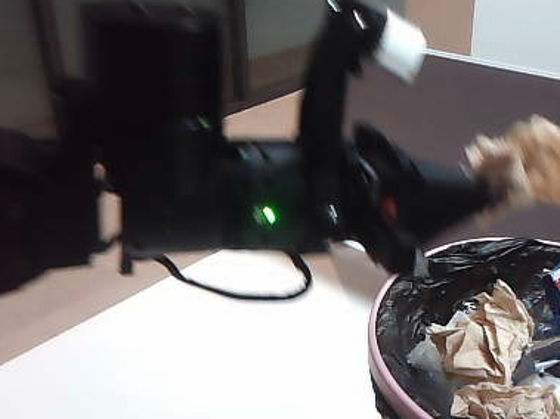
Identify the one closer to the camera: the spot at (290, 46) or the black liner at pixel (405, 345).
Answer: The black liner at pixel (405, 345).
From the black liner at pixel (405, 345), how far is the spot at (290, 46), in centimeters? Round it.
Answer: 380 cm.
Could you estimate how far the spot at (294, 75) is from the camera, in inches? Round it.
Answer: 166 in.
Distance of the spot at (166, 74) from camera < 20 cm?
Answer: No.
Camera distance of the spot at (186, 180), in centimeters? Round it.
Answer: 31 cm.
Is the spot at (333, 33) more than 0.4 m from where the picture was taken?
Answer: No.
